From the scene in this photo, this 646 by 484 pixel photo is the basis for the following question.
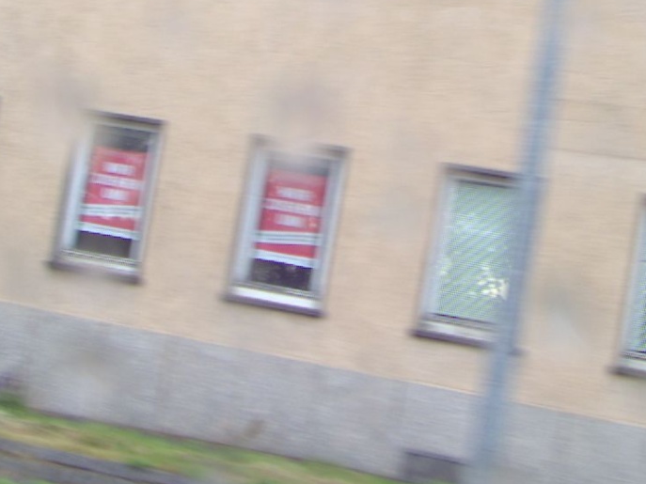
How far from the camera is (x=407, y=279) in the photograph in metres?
8.45

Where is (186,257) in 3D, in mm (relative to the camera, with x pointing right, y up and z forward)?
(-1308, -151, 8915)

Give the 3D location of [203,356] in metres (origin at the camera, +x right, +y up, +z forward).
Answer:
(-1.13, -1.04, 8.73)

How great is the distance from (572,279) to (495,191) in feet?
3.40

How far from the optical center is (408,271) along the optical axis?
844 centimetres

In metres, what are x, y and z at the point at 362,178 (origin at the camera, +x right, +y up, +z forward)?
(0.37, 0.56, 8.61)

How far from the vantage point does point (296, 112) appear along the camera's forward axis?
8.80 m

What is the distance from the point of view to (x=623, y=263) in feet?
26.6

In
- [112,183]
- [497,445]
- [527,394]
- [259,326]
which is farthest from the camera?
[112,183]

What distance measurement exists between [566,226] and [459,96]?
150 centimetres

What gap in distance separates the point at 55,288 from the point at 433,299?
370cm

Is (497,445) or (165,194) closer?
(497,445)

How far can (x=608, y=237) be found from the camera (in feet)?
26.7

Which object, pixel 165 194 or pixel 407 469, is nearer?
pixel 407 469

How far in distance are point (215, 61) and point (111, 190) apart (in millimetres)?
1606

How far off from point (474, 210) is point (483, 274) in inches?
22.7

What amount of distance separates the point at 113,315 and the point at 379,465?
2.92 meters

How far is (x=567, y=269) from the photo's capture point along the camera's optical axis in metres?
8.19

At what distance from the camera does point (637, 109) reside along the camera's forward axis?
8.22 metres

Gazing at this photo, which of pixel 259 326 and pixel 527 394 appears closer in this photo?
pixel 527 394

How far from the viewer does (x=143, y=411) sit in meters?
8.80

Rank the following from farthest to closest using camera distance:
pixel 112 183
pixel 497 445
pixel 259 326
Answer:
pixel 112 183 → pixel 259 326 → pixel 497 445

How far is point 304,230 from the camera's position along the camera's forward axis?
8.84m
